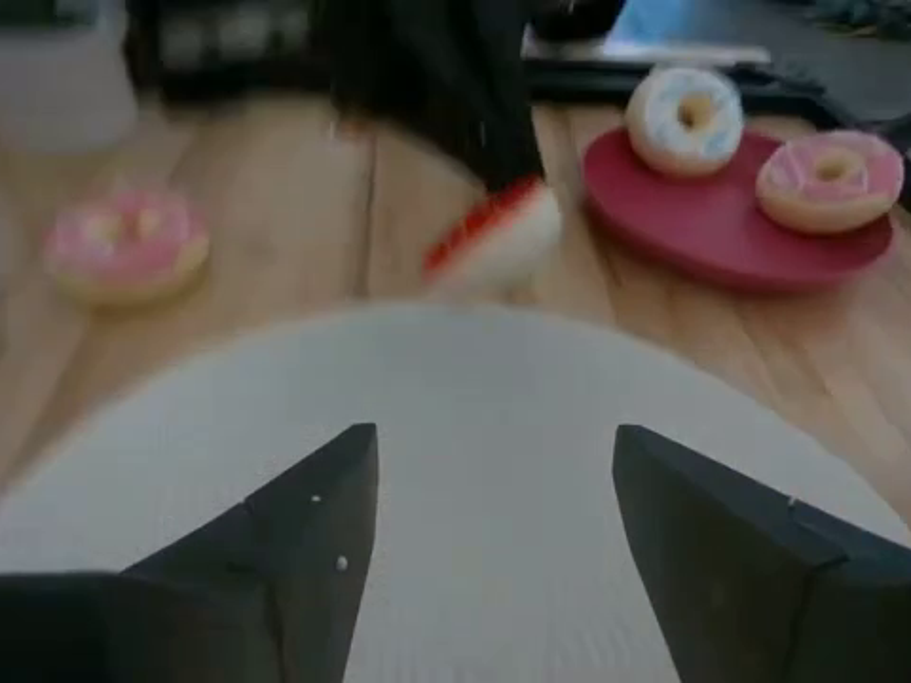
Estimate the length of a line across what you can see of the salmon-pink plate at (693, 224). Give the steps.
Physical size ≈ 18.8 cm
Opposite edges: (584, 158), (882, 257)
Size in pixels = sqrt((882 - 584)^2 + (257 - 158)^2) = 314 px
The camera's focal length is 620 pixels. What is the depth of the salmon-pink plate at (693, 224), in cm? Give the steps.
Distance = focal length * physical size / size in pixels = 620 * 18.8 / 314 = 37.1 cm
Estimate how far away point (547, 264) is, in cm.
36.4
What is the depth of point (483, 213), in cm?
17.8
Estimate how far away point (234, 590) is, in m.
0.049
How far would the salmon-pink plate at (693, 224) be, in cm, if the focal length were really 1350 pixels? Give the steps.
Distance = focal length * physical size / size in pixels = 1350 * 18.8 / 314 = 80.8 cm
